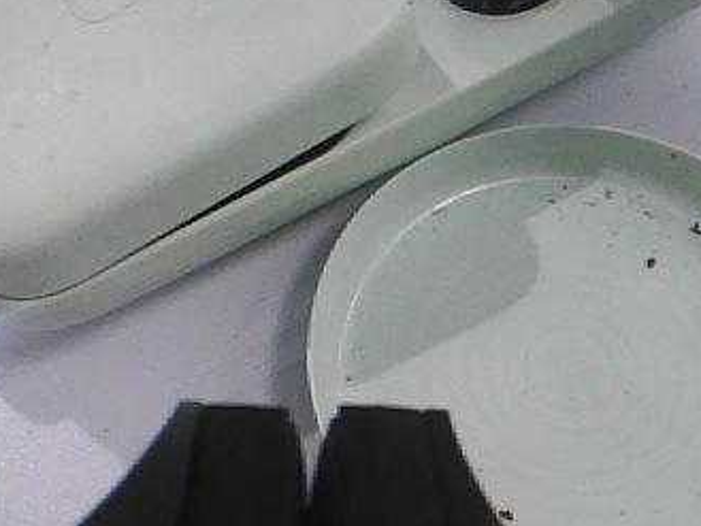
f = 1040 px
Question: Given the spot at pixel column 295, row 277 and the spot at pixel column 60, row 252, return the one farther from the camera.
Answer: spot at pixel column 295, row 277

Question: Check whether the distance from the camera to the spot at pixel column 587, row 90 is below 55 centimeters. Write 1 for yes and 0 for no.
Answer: 1

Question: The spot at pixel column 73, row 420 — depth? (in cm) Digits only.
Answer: 36.9

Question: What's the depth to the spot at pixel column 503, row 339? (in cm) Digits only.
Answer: 37.8

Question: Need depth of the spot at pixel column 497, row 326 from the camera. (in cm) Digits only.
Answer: 38.0

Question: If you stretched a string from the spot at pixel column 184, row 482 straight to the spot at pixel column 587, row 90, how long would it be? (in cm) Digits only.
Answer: 36.7

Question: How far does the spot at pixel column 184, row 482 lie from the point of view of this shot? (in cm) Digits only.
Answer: 9.5

